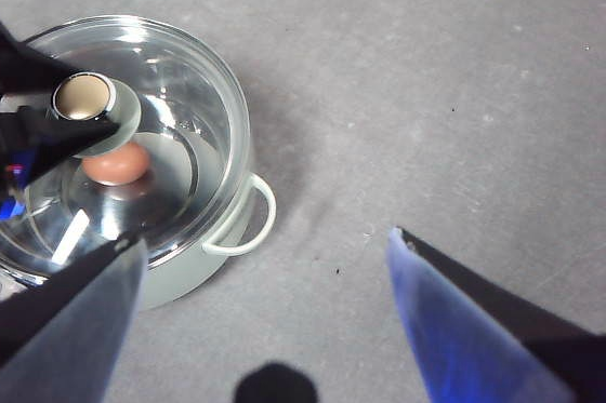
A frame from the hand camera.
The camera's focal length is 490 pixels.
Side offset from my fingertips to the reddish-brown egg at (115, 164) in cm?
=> Left: 13.8 cm
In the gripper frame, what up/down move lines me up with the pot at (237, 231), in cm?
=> Down: 15.3 cm
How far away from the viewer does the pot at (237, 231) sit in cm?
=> Approximately 42.6 cm
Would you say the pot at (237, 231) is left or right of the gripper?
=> Left
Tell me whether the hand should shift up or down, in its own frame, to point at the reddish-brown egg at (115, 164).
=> Down
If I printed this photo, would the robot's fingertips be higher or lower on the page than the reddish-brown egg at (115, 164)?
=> Lower
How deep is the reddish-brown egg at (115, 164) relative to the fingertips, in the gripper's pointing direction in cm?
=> Approximately 29.2 cm
